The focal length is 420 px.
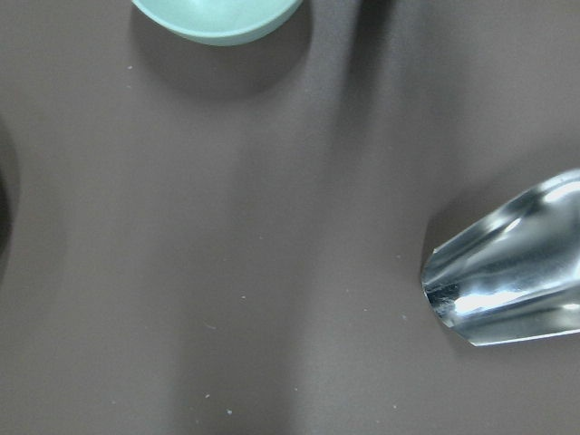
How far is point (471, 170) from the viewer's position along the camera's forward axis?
294mm

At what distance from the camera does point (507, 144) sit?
29.2 centimetres

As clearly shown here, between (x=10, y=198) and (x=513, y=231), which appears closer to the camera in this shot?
(x=513, y=231)

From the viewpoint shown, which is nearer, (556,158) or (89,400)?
(556,158)

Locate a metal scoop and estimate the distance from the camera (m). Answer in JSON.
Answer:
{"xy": [508, 272], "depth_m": 0.280}

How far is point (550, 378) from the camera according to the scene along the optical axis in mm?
290

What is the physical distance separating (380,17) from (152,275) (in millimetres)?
248

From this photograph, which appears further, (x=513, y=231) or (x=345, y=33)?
(x=345, y=33)

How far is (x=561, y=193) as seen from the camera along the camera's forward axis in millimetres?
269

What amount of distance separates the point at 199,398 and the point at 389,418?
0.137m

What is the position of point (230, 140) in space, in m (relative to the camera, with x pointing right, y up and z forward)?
(-0.044, 0.055, 0.305)

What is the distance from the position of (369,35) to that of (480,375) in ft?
0.829

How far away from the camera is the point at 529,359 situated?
291 mm

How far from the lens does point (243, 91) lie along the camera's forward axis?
30.5 centimetres

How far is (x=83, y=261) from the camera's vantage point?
1.022ft

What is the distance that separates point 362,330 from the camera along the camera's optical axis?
29.9cm

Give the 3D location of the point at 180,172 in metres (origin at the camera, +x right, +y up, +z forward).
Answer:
(-0.081, 0.032, 0.307)

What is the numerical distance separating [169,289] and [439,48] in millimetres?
260
